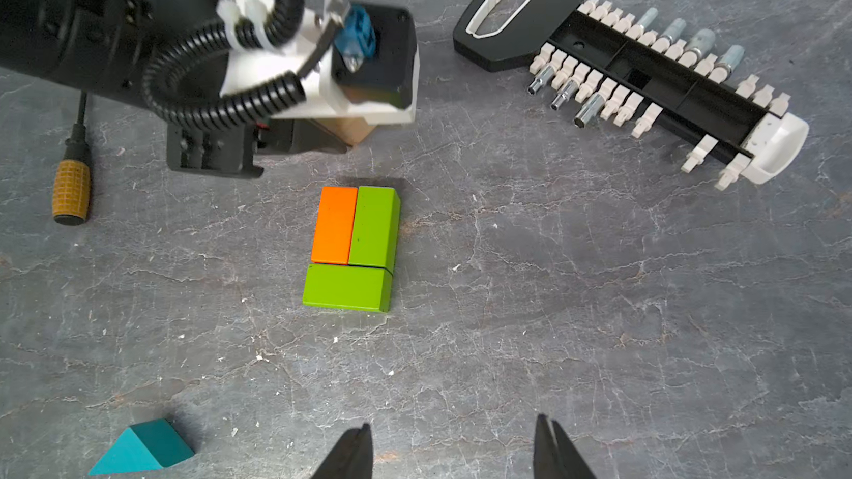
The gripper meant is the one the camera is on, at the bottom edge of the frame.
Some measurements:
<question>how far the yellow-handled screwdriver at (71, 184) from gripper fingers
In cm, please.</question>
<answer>Approximately 42.1 cm.</answer>
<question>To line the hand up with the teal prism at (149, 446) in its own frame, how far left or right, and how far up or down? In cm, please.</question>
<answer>Left: 21.7 cm; down: 13.3 cm.</answer>
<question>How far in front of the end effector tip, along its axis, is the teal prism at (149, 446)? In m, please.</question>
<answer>Approximately 0.102 m.</answer>
